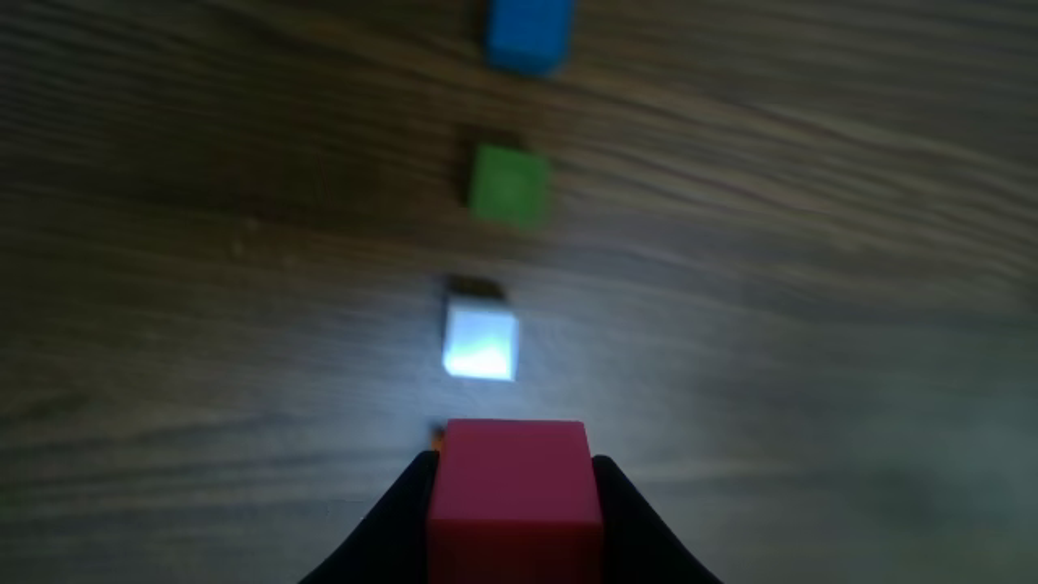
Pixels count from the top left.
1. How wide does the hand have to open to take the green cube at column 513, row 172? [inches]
1 inch
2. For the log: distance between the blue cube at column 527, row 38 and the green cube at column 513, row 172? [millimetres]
48 millimetres
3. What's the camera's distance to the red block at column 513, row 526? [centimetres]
8 centimetres
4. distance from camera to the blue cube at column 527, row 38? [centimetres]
19 centimetres
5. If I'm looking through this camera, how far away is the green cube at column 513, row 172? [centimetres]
19 centimetres
